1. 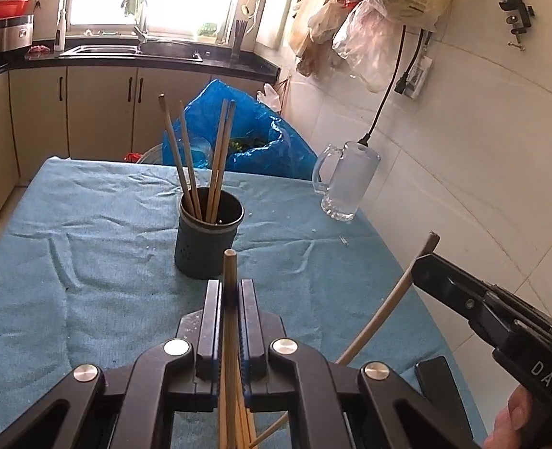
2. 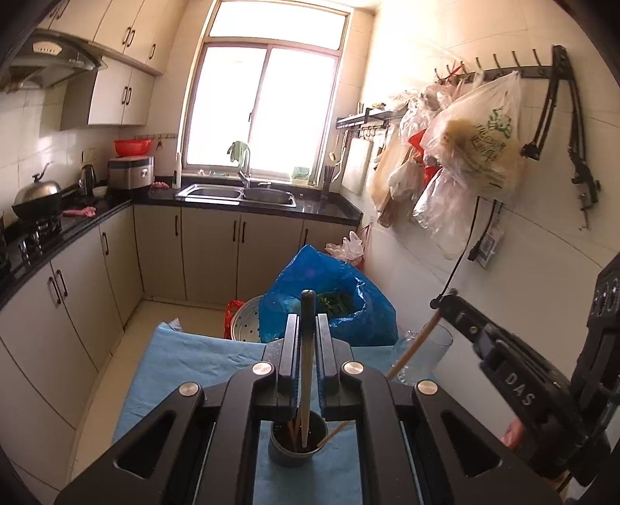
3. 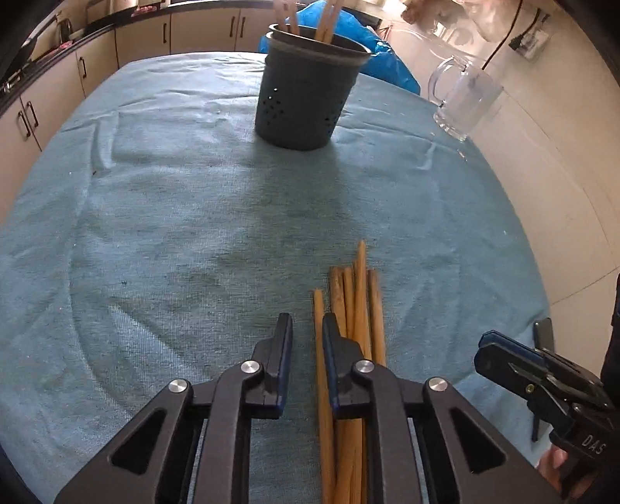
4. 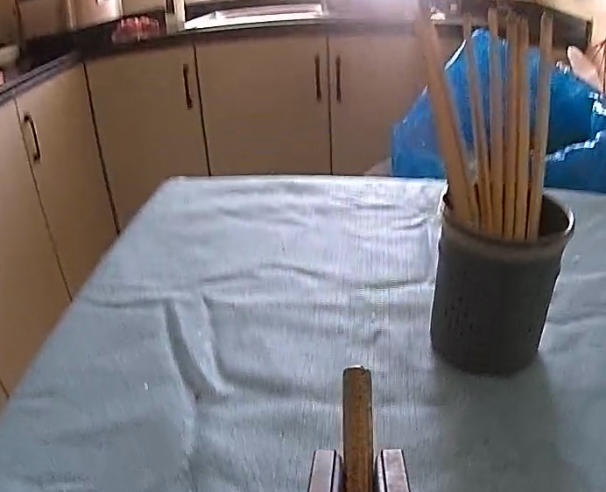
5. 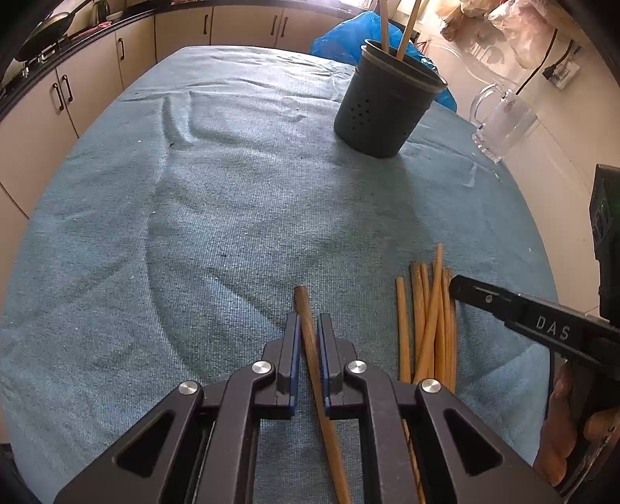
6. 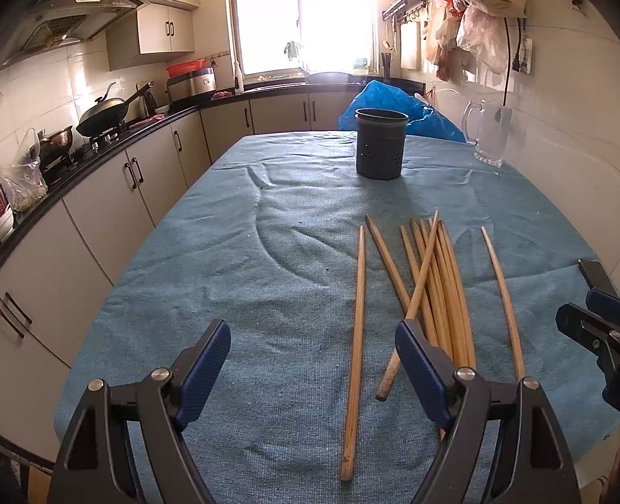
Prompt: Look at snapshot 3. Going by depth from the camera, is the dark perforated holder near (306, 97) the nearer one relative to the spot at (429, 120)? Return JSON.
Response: {"result": true}

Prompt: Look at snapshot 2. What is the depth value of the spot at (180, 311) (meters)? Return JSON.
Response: {"result_m": 1.480}

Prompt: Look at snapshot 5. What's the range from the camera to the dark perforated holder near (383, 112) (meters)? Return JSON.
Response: {"result_m": 0.167}

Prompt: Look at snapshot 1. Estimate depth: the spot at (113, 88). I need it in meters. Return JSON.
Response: {"result_m": 1.160}

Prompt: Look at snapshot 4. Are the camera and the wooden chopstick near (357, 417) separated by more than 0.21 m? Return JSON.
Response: {"result": false}

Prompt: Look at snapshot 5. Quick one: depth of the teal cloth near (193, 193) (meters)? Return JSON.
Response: {"result_m": 0.145}

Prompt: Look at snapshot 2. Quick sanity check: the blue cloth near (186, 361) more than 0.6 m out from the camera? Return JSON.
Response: {"result": false}

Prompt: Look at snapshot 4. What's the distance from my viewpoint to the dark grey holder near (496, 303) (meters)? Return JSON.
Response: {"result_m": 0.290}

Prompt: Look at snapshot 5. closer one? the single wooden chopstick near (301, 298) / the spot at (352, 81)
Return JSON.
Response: {"result": "single wooden chopstick near (301, 298)"}

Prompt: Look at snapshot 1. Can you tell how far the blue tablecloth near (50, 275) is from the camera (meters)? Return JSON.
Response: {"result_m": 0.295}

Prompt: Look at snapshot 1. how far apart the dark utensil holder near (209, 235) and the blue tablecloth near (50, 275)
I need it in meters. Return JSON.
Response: {"result_m": 0.221}

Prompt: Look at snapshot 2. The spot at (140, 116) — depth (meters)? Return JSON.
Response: {"result_m": 1.225}

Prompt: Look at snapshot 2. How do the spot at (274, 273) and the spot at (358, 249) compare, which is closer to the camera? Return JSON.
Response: {"result": "spot at (358, 249)"}

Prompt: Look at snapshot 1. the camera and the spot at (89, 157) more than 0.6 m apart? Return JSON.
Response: {"result": true}

